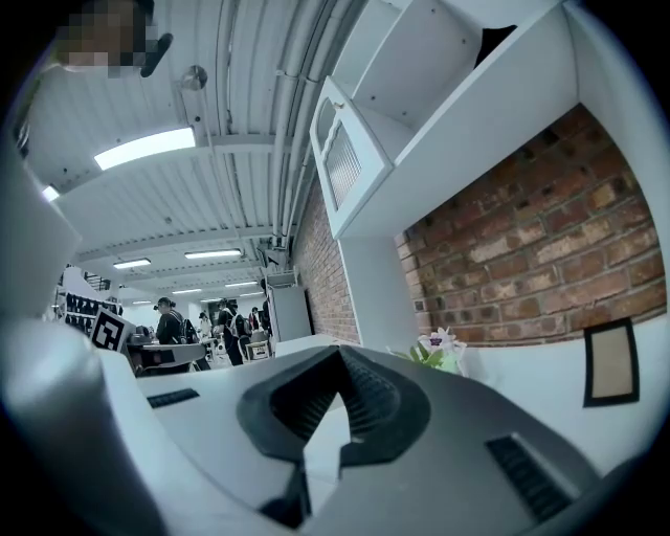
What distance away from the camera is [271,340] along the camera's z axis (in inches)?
124.39

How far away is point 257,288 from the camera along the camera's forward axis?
3.98m

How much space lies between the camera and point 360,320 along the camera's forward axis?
445 millimetres

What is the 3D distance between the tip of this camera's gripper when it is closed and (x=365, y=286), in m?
0.39

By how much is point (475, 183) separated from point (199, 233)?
3.81 m

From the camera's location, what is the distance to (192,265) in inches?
120.79

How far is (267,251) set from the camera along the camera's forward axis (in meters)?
3.37

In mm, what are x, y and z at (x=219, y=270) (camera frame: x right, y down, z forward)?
(-2959, 36, 3353)

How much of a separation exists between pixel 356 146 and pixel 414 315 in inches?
21.57

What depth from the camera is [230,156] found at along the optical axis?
1407mm

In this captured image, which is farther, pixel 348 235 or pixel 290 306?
pixel 290 306

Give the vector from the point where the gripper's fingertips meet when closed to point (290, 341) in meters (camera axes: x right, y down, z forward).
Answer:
(-0.581, 0.821, 1.652)

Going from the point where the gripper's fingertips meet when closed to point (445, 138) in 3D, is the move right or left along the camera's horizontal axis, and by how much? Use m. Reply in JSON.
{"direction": "right", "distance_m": 0.181}

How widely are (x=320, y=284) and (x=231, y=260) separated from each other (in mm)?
2919

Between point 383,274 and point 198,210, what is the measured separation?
10.008 ft

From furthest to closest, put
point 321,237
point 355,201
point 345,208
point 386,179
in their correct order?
point 321,237 → point 345,208 → point 355,201 → point 386,179

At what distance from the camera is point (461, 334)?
424 millimetres

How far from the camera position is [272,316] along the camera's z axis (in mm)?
2243

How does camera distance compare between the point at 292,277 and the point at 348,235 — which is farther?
the point at 292,277

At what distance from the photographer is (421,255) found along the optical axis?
0.56 metres

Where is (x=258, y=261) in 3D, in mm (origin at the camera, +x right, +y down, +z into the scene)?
(-2034, -199, 3696)

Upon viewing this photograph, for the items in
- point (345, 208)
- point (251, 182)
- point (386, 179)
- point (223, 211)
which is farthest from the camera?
point (223, 211)

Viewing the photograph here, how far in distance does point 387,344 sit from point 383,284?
19.4 cm

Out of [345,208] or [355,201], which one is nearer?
[355,201]

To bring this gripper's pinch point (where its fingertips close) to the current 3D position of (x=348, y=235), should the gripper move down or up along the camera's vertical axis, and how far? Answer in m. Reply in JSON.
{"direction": "up", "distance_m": 0.162}

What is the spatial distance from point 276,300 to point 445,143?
8.165 feet

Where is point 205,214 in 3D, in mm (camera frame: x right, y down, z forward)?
(-2269, -936, 2134)
